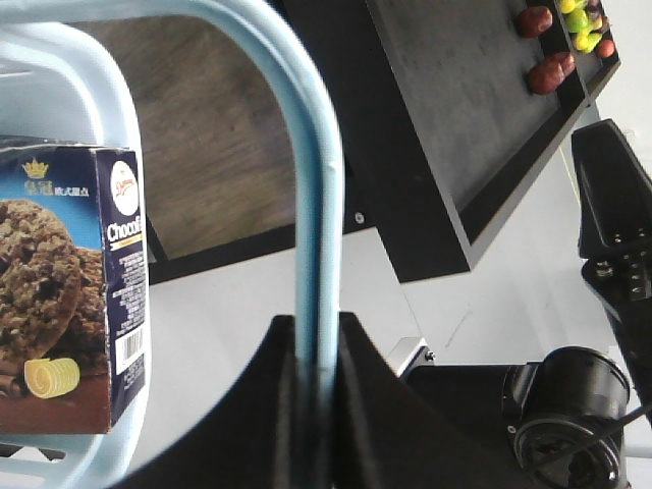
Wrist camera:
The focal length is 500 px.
Input: how far away is the point at (90, 398) from the camera in this shot
Roughly is fine. Tell me briefly.
Output: Estimated at 204 mm.
Input: From this vantage point, how far off is the point at (241, 470)? Roughly is fine. Tell me briefly.
Output: 64 mm.
Input: Could you work out the distance between the point at (59, 447) and the point at (56, 87)? Roughly is fine. Tell me briefly.
Output: Straight line: 156 mm.
